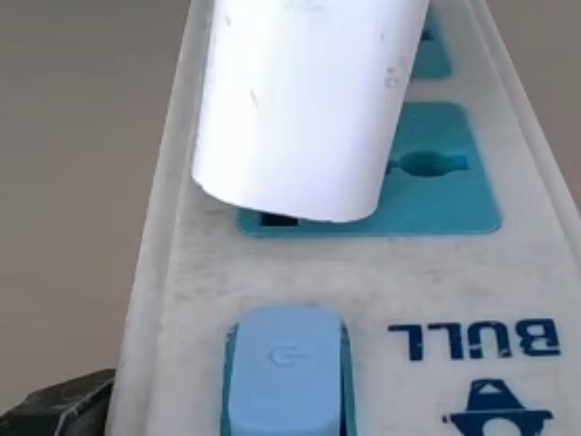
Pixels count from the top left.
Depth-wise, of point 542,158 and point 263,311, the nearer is point 263,311.
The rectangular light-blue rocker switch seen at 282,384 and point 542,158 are 0.055 m apart.
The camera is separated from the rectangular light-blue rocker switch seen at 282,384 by 0.076 m.
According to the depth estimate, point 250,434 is 0.072 m from the camera.
